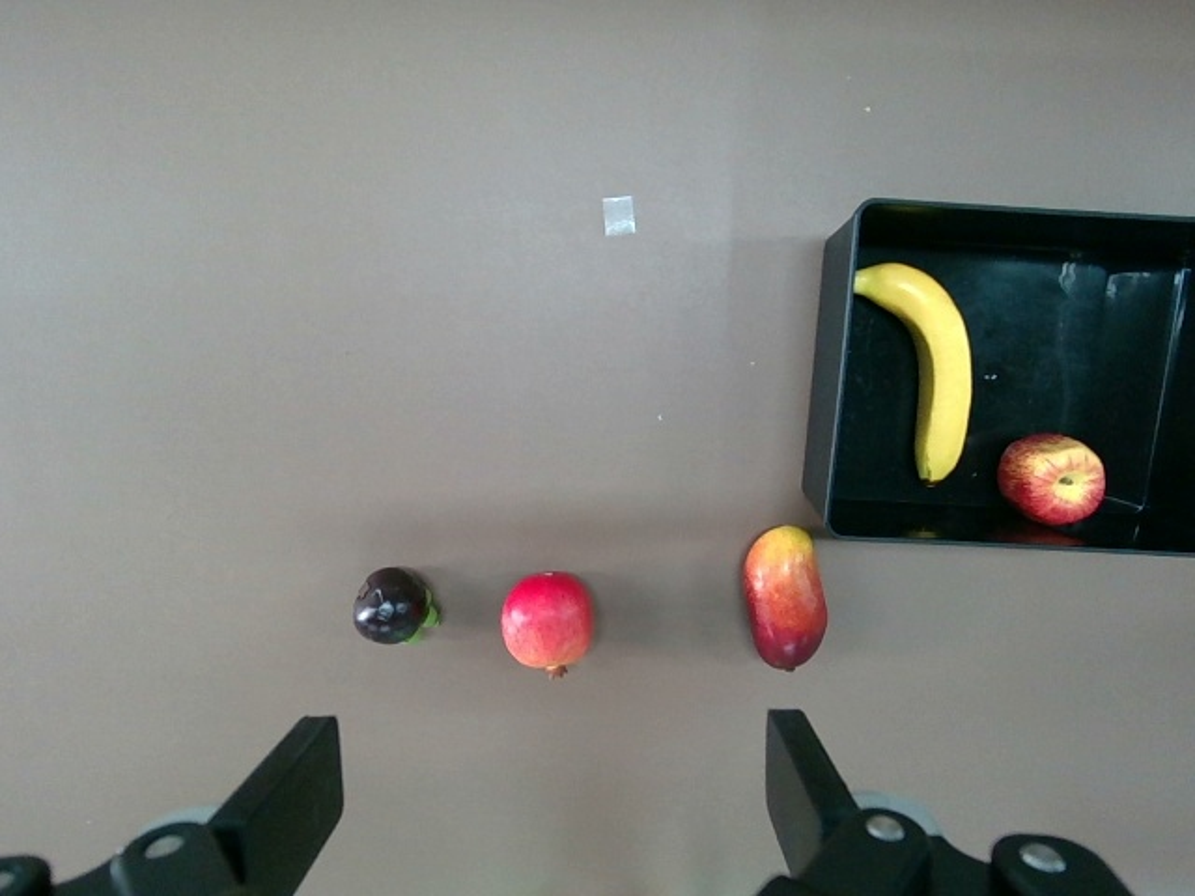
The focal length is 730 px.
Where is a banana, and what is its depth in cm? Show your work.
Pixel: (902, 290)
Edges: (894, 263), (960, 453)
Apparent span = √((960 − 894)² + (453 − 263)²) = 201 px
True span ≈ 16.1 cm
Depth = focal length × true span ÷ apparent span = 730 × 16.1 ÷ 201 = 58.5 cm
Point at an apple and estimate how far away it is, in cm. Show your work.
Pixel: (1048, 475)
Edges: (1051, 434), (1051, 525)
Apparent span = 525 − 434 = 91 px
True span ≈ 7.3 cm
Depth = focal length × true span ÷ apparent span = 730 × 7.3 ÷ 91 = 58.6 cm
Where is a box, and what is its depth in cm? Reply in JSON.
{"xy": [1072, 299], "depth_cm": 59.7}
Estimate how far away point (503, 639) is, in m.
0.641
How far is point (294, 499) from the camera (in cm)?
62.3
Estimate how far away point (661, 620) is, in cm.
63.9
